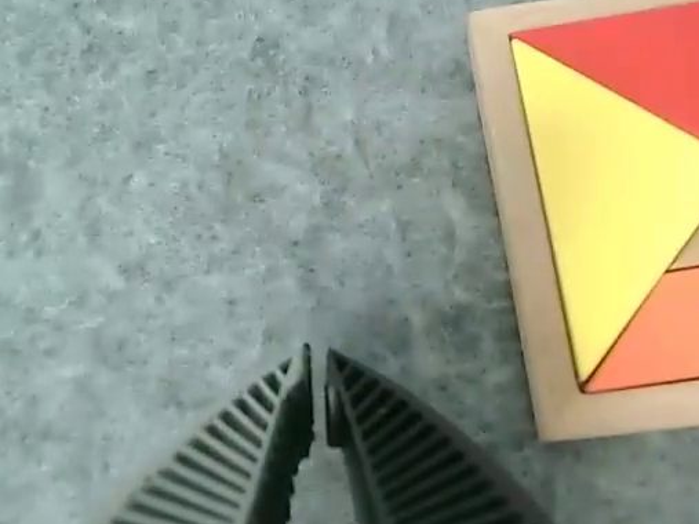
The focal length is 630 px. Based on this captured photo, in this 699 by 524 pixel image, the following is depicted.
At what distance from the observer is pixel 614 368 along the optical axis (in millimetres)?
137

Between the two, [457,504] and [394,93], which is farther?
[394,93]

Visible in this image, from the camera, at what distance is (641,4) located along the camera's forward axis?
16.4cm

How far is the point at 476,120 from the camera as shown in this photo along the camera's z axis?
165mm

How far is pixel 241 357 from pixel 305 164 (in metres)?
0.053

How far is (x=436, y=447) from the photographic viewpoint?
3.86 inches

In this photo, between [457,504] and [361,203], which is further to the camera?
[361,203]

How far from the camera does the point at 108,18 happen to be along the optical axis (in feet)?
0.612

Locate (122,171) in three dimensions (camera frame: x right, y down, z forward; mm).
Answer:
(-62, -25, 174)

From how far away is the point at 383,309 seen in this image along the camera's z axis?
154mm

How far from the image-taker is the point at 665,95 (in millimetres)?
156

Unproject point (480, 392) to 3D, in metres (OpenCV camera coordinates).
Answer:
(0.031, 0.031, 0.146)

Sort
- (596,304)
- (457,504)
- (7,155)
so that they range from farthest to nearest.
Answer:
(7,155) > (596,304) > (457,504)

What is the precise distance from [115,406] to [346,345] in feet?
0.196

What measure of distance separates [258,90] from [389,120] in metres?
0.038

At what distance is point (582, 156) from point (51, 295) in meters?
0.141

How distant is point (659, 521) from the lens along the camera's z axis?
13.5 centimetres

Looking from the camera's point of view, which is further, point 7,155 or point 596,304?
point 7,155

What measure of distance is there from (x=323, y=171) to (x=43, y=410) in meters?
0.093

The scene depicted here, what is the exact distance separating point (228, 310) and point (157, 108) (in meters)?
0.063

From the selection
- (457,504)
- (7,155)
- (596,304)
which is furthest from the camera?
(7,155)

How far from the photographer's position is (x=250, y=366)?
153 mm

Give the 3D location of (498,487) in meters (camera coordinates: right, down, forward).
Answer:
(0.021, 0.032, 0.088)
